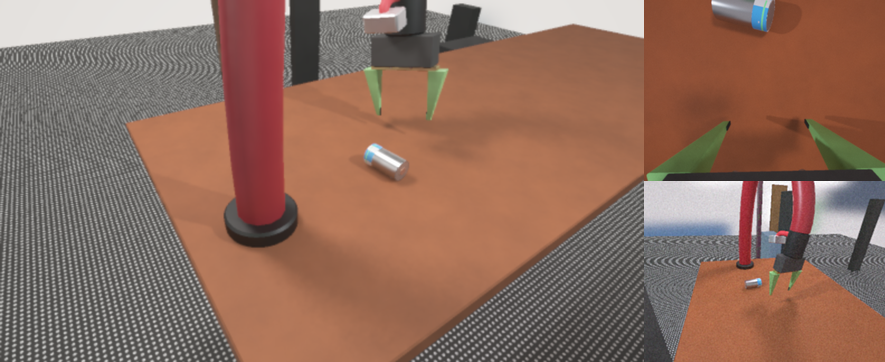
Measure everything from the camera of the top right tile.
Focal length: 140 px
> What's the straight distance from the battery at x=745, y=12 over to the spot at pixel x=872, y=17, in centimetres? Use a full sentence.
Going straight from the battery at x=745, y=12 to the spot at pixel x=872, y=17 covers 13.4 centimetres.
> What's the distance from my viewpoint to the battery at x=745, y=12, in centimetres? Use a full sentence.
In this image, the depth of the battery at x=745, y=12 is roughly 14.5 centimetres.
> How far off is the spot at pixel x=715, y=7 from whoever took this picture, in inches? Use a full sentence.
The spot at pixel x=715, y=7 appears at a camera distance of 5.9 inches.
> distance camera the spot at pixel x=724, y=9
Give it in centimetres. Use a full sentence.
The spot at pixel x=724, y=9 appears at a camera distance of 14.9 centimetres.
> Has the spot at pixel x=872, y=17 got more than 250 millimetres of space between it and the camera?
No.
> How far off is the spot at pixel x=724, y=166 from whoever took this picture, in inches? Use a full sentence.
The estimated depth of the spot at pixel x=724, y=166 from the camera is 8.7 inches.
